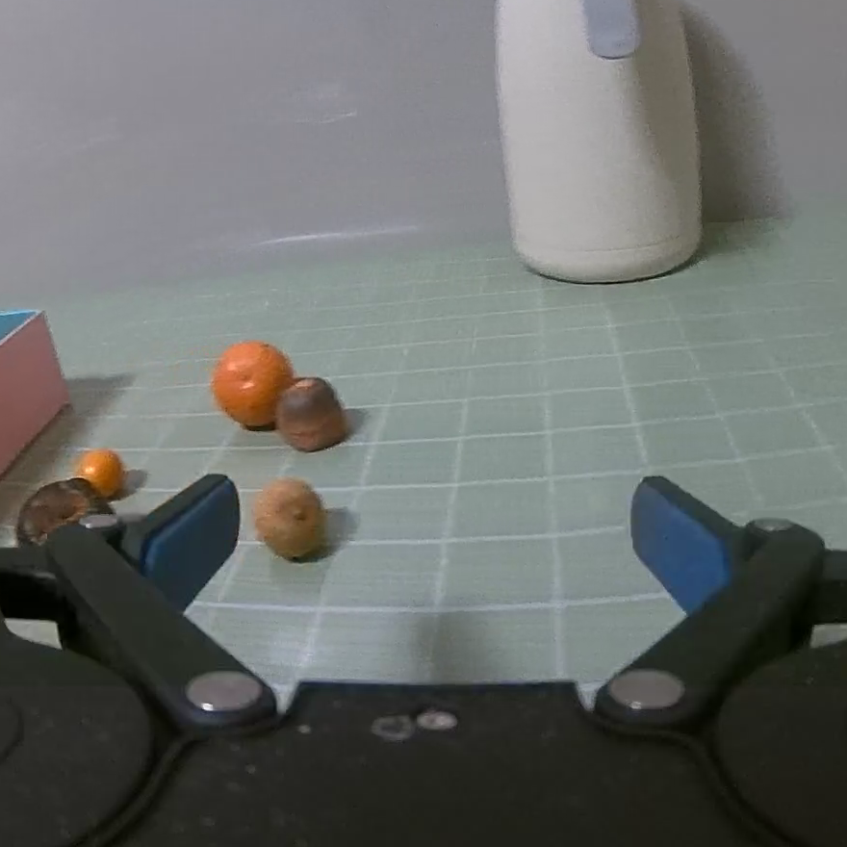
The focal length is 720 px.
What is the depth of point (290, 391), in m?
0.310
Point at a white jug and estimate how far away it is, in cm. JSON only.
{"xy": [596, 76], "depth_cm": 39.5}
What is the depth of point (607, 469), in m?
0.268
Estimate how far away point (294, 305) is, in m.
0.488
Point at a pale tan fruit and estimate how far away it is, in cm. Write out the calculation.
Pixel: (288, 514)
Edges: (254, 521), (327, 519)
Size in pixels = sqrt((327 - 254)**2 + (521 - 519)**2) = 73 px
Physical size ~ 2.5 cm
Depth = focal length * physical size / size in pixels = 720 * 2.5 / 73 = 24.7 cm
